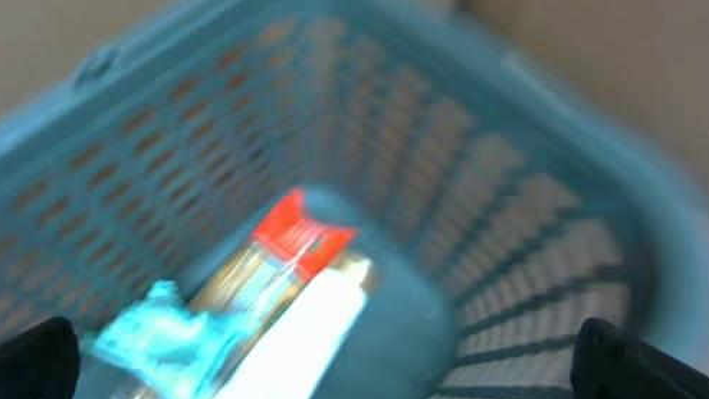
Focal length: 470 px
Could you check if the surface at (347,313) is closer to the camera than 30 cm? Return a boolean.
False
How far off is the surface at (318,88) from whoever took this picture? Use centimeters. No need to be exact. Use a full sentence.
The surface at (318,88) has a depth from the camera of 38 cm.
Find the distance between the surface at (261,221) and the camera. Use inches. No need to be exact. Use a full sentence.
The surface at (261,221) appears at a camera distance of 18 in.
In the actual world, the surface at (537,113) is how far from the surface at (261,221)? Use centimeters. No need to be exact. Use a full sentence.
The actual distance between the surface at (537,113) and the surface at (261,221) is close to 29 cm.
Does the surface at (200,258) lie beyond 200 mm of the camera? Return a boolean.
True
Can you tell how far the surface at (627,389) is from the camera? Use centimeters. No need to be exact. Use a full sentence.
The camera is separated from the surface at (627,389) by 8 cm.
